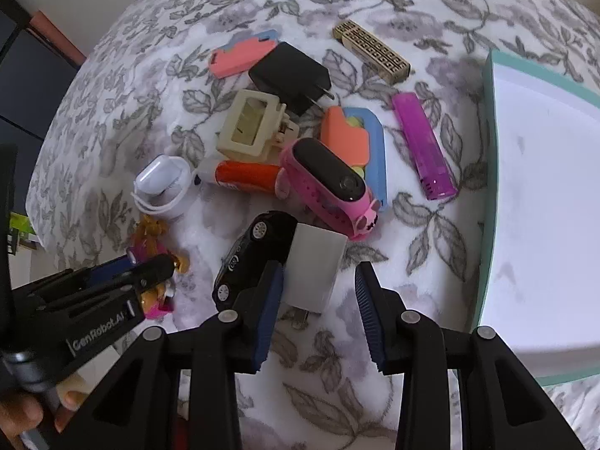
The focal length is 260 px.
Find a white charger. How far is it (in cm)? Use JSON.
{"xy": [314, 268], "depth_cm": 12.8}
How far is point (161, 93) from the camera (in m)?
0.250
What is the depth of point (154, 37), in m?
0.309
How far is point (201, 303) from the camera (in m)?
0.173
